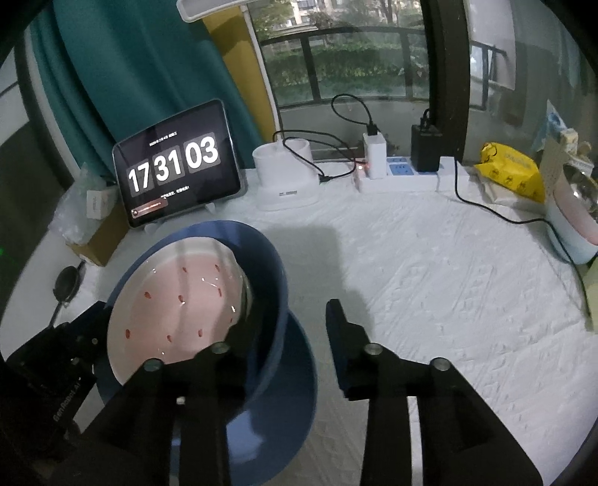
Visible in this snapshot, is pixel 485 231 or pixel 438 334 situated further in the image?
pixel 485 231

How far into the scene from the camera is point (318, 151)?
0.39m

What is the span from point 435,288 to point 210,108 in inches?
16.25

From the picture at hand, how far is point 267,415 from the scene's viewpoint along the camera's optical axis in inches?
5.23

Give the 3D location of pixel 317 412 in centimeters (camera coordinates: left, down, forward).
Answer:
(-1.7, 13.8, 15.2)

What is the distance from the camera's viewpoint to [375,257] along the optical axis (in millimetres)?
247

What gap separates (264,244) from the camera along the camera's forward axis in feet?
0.46

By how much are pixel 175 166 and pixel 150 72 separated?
208 mm

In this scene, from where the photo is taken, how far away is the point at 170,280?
171 millimetres

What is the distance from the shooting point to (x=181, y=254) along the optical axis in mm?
167

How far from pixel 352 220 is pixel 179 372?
26.6 centimetres

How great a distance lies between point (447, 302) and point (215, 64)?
43.1cm

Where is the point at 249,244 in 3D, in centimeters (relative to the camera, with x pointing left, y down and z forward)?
(3.2, 0.0, 15.3)

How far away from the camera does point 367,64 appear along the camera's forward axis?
37.2cm

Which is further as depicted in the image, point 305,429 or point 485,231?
point 485,231

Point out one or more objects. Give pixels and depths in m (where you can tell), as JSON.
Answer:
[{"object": "power strip", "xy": [404, 179], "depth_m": 0.302}, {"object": "white tablecloth", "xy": [448, 299], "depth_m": 0.191}, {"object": "blue plate", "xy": [276, 418], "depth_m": 0.129}, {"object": "yellow bag", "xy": [512, 168]}]

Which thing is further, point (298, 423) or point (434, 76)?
point (434, 76)

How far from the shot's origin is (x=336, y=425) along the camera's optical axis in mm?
141
